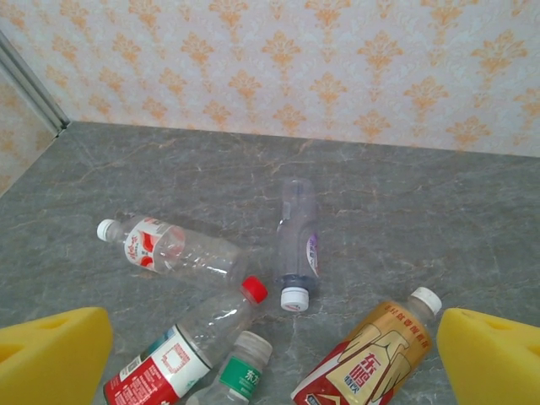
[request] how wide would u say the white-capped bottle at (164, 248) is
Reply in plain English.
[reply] It measures about 0.064 m.
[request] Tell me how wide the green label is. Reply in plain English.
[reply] 0.035 m, roughly.
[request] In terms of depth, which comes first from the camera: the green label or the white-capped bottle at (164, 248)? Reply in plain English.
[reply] Looks like the green label.
